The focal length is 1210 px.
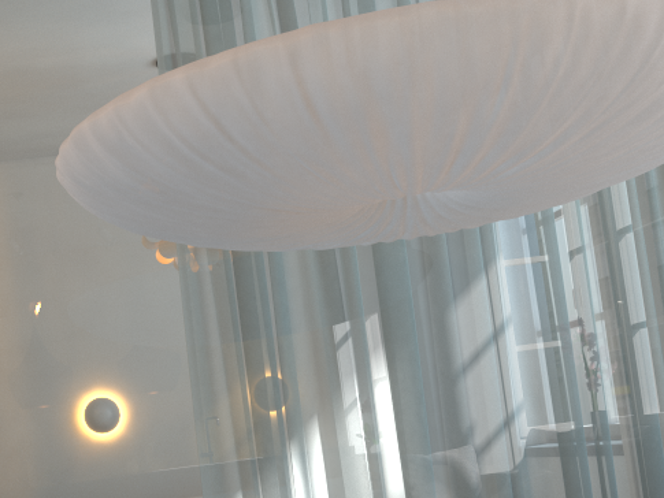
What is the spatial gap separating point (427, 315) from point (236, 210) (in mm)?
1543

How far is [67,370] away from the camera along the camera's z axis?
3.54m

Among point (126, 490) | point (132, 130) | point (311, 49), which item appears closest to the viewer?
point (311, 49)

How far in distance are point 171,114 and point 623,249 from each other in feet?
7.39

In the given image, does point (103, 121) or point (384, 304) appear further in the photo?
point (384, 304)

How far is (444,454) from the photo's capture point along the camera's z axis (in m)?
3.74

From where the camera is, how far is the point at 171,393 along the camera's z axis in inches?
142

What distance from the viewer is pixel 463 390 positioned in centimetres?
378

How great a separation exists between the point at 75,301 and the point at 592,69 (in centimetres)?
199

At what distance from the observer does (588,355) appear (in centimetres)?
389

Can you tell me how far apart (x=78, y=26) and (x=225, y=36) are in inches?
17.7

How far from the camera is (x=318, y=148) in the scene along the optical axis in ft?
6.90

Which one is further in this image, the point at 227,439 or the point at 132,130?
the point at 227,439

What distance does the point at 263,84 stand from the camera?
200 cm

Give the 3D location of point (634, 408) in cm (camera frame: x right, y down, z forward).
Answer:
(95, 51, 389)

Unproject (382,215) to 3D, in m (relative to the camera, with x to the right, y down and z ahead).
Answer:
(0.11, -0.07, 2.74)

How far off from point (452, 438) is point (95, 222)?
4.20 feet

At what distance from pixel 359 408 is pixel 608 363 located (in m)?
0.82

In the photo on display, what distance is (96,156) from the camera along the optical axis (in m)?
2.27

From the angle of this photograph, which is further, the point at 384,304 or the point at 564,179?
the point at 384,304

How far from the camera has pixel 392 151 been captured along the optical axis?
7.02ft

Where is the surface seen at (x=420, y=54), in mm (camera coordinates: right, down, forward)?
(135, -300, 1951)

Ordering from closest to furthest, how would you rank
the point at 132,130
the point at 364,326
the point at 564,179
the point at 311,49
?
the point at 311,49, the point at 132,130, the point at 564,179, the point at 364,326
